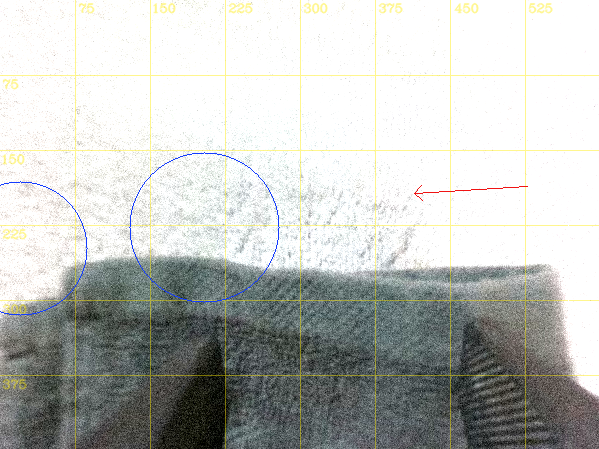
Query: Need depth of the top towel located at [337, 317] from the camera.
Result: 120 mm
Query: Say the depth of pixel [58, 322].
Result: 134 mm
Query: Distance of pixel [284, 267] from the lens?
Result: 203 mm
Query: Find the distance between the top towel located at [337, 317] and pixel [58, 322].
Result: 66 mm
